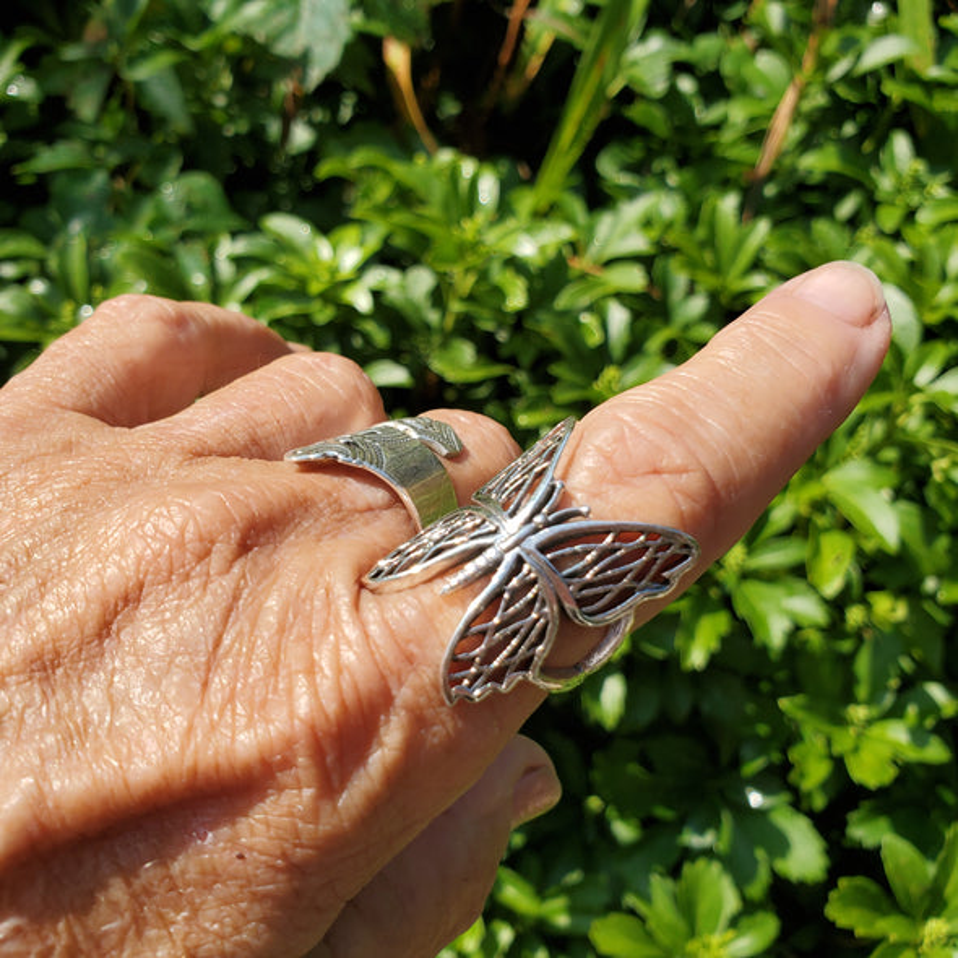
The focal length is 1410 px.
- Let me know the length of the silver ring near (536, 575).
- ~37 mm.
